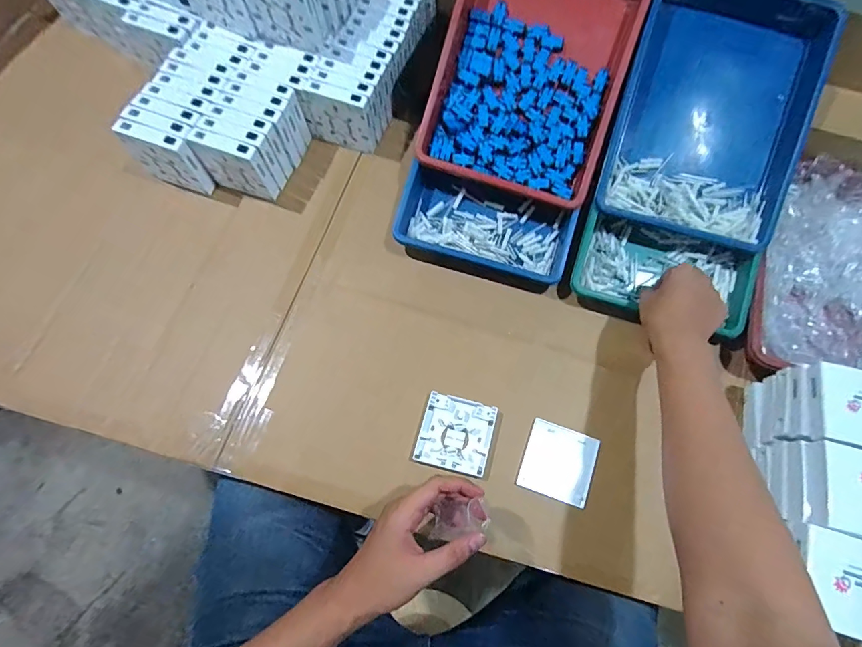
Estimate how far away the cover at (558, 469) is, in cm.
52.0
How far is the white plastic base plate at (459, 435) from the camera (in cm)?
51.9
